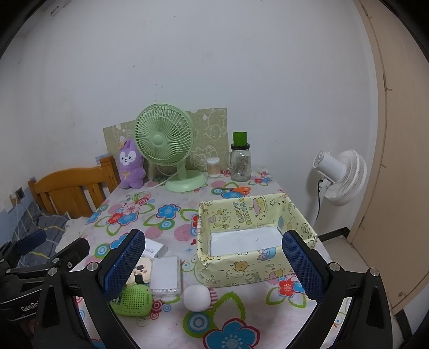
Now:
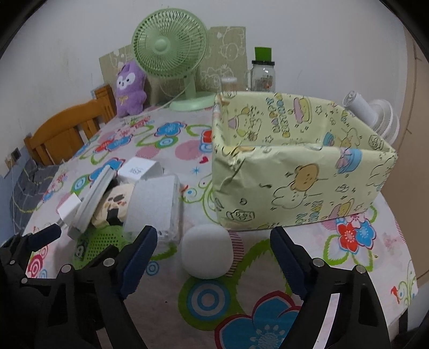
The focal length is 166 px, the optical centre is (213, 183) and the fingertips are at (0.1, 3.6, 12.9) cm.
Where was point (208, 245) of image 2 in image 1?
[197, 295]
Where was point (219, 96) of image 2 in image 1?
[202, 205]
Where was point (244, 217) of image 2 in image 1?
[214, 282]
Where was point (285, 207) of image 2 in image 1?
[234, 277]
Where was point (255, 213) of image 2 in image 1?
[219, 280]
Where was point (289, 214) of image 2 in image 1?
[239, 279]
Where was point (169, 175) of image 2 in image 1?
[173, 256]
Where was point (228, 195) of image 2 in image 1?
[205, 273]
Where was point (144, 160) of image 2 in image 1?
[154, 242]
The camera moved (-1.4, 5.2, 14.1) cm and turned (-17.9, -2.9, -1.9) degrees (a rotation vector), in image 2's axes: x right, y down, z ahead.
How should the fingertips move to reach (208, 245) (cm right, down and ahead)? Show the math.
Same point in image 1: (197, 295)
Lens distortion: too large to triangulate
Depth ≈ 14.1 cm
Right of the camera ≈ -0.4 cm
Down from the camera ≈ 5.5 cm
Offset = (right, down, depth) - fingertips = (-0.4, 5.5, 14.1) - (0.1, 3.6, 12.9) = (-0.5, 1.9, 1.2) cm
If I closed now, would that point be between the fingertips? no
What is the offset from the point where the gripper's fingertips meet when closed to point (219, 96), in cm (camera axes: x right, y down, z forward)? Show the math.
Same point in image 1: (202, 205)
Lens distortion: too large to triangulate
Depth ≈ 19.5 cm
Right of the camera ≈ 0.8 cm
Down from the camera ≈ -11.5 cm
Offset = (right, down, depth) - fingertips = (0.8, -11.5, 19.5) - (0.1, 3.6, 12.9) = (0.7, -15.1, 6.6) cm
If I closed now, would that point be between the fingertips? no
